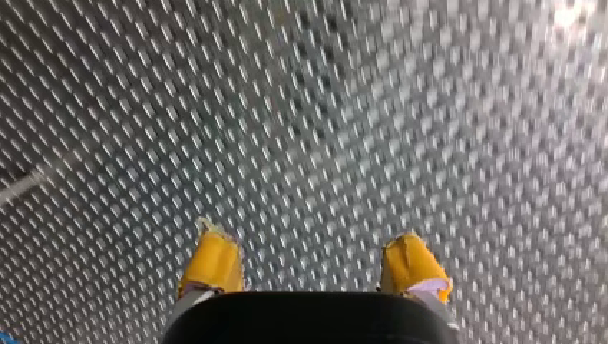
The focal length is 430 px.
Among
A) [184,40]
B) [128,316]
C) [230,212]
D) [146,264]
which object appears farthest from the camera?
[128,316]

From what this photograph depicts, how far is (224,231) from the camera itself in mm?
388

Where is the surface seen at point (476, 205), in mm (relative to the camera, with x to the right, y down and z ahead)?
(135, 17, 342)

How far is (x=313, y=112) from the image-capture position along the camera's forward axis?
0.329 m

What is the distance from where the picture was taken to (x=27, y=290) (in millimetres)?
448

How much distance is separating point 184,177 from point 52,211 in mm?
141

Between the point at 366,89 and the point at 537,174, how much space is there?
0.143 metres

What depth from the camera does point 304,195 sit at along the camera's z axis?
1.189 ft

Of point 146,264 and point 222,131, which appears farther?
point 146,264

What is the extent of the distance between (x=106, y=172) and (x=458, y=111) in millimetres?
296

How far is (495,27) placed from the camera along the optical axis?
286 millimetres

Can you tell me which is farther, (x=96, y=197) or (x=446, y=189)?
(x=96, y=197)

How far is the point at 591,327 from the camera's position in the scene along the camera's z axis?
0.371 metres

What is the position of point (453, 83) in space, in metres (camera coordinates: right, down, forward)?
(0.104, -0.071, 0.305)

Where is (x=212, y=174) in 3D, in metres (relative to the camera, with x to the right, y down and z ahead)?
(-0.079, -0.008, 0.367)

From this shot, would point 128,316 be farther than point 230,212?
Yes

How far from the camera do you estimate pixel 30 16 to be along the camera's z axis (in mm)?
326

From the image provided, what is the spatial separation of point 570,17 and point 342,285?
0.879ft

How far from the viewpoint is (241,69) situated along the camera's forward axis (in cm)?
32.2

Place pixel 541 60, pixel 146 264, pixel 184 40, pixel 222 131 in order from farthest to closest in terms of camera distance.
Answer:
1. pixel 146 264
2. pixel 222 131
3. pixel 184 40
4. pixel 541 60

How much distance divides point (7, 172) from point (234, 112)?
8.91 inches

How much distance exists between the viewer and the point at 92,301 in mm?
442

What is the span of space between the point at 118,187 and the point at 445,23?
0.298 metres
